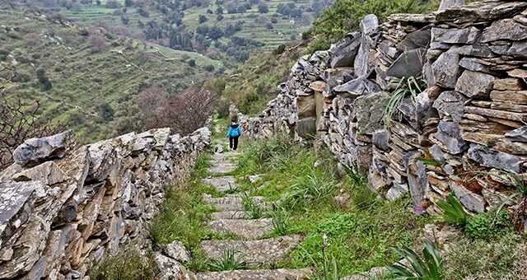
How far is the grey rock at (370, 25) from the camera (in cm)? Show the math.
Edge pixels: (369, 14), (368, 34)
Physical size ≈ 31.4 cm
Size in the image = √((369 - 368)² + (34 - 14)²) = 20 px
Focal length ≈ 410 px
Depth = focal length · physical size / size in the image = 410 · 31.4 / 20 = 643.7 cm
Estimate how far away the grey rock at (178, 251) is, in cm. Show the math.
Edge pixels: (163, 245), (191, 259)
Physical size ≈ 34.0 cm
Size in the image = √((191 - 163)² + (259 - 245)²) = 31 px
Depth = focal length · physical size / size in the image = 410 · 34.0 / 31 = 449.7 cm
